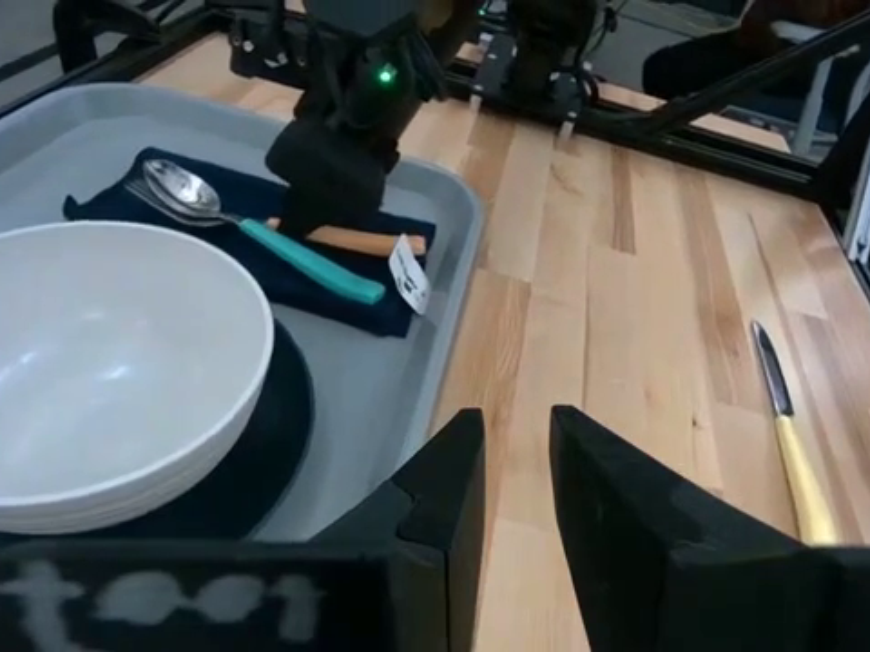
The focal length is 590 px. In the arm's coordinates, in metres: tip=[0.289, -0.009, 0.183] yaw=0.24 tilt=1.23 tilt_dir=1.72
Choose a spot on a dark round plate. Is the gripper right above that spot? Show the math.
Dark round plate: pixel (278, 430)
Where the gripper would land: below the picture
Gap right in the picture ≈ -0.069 m
Gap up in the picture ≈ 0.116 m
Picture right, in the arm's axes = (cos(yaw), sin(yaw)) = (cos(0.24), sin(0.24)) = (0.971, 0.238)
Picture up, in the arm's axes = (-sin(yaw), cos(yaw)) = (-0.238, 0.971)
Move = gap right × picture right + gap up × picture up = -0.069 × (0.971, 0.238) + 0.116 × (-0.238, 0.971) = (-0.095, 0.096) m
New position = tip + move = (0.289, -0.009) + (-0.095, 0.096) = (0.194, 0.087) m
Distance to move = √((-0.095)² + 0.096²) = 0.135 m
Lined up (within 0.02 m)? 0.135 ≥ 0.02, so no
